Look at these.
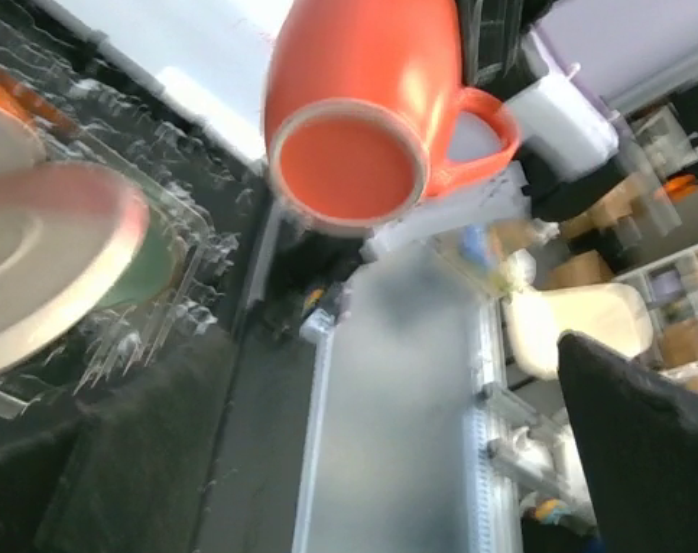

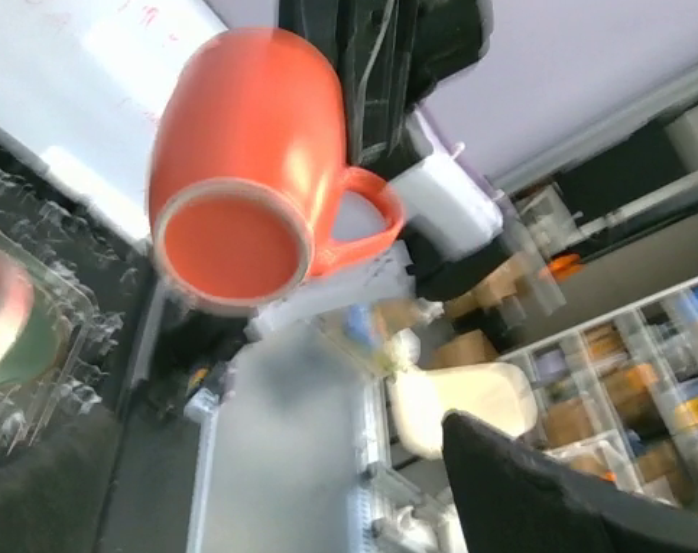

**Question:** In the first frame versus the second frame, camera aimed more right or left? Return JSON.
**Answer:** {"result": "left"}

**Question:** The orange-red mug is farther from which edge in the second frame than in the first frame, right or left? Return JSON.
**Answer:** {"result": "right"}

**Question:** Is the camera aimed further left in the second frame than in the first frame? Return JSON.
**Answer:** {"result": "no"}

